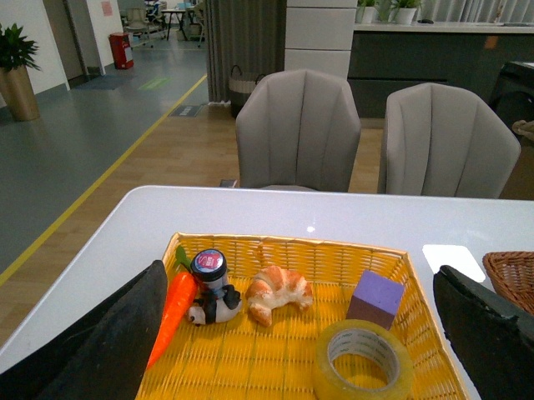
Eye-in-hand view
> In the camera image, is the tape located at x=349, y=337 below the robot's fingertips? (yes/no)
Yes.
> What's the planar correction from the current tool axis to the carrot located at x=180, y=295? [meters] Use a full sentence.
The alignment correction needed for the carrot located at x=180, y=295 in the tool frame is 0.124 meters to the left and 0.261 meters down.
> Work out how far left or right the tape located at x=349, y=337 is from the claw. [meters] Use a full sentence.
Compared with the fingertips, the tape located at x=349, y=337 sits off to the side by 0.096 meters to the right.
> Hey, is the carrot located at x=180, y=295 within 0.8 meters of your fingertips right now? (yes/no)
yes
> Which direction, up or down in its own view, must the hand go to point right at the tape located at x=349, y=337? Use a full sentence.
In image space, the end effector points at the tape located at x=349, y=337 after moving down.
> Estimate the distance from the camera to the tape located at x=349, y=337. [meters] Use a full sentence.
The camera sees the tape located at x=349, y=337 at a depth of 0.416 meters.
